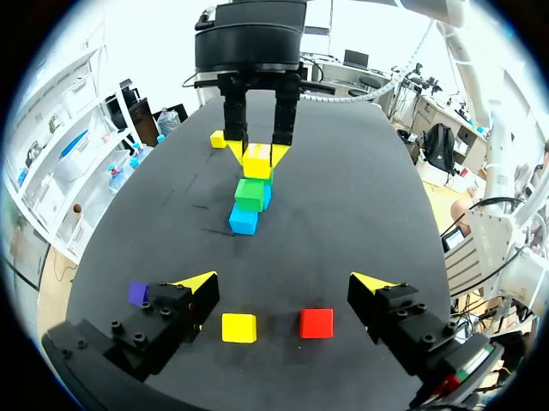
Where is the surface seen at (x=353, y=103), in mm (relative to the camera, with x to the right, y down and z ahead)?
(279, -417, 580)

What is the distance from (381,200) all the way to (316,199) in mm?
116

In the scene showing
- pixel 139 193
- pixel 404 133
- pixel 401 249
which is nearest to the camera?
pixel 401 249

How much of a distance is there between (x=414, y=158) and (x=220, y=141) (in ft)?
6.321

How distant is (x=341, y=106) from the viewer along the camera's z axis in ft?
1.776

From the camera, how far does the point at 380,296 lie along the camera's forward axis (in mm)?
70

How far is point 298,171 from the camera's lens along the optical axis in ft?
1.037

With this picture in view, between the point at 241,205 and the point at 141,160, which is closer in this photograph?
the point at 241,205

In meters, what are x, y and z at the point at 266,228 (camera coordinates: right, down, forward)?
(-0.022, 0.026, 0.246)

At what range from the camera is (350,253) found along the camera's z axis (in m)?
0.222

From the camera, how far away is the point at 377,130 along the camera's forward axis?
442mm

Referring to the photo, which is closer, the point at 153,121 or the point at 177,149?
the point at 177,149

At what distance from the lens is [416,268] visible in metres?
0.201

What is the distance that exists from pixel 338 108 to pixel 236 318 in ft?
2.084

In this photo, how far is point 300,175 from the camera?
0.310m

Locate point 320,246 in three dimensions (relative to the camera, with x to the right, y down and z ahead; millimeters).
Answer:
(49, 48, 230)

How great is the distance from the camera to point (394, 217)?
0.257 metres

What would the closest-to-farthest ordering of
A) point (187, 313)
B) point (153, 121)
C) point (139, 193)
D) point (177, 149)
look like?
point (187, 313)
point (139, 193)
point (177, 149)
point (153, 121)

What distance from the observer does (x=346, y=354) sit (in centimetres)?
14.4

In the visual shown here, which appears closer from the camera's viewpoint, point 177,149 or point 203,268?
point 203,268

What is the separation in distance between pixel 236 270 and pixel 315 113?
0.483 m

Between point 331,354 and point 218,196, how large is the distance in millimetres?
277

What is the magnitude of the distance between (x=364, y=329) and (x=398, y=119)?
275.3 centimetres
